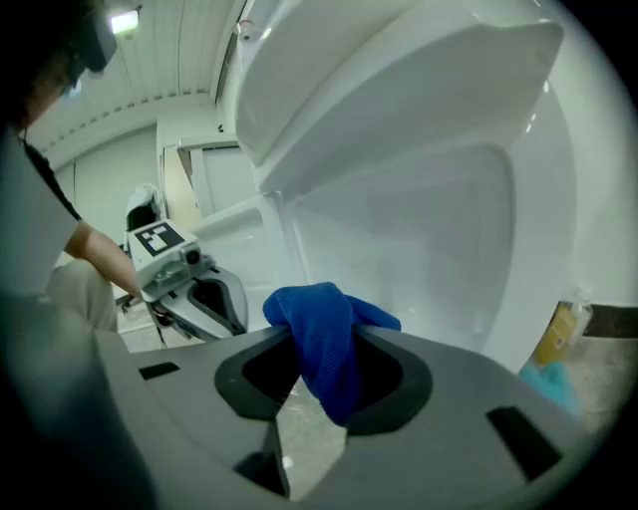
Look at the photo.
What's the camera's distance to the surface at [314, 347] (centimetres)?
7.9 cm
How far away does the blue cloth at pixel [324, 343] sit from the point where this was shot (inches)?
3.1 in
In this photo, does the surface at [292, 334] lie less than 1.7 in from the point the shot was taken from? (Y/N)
N
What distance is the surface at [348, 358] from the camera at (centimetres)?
7.8 cm
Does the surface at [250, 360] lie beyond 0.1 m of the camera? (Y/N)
N
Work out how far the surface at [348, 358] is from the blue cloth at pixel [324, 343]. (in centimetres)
1.8 cm
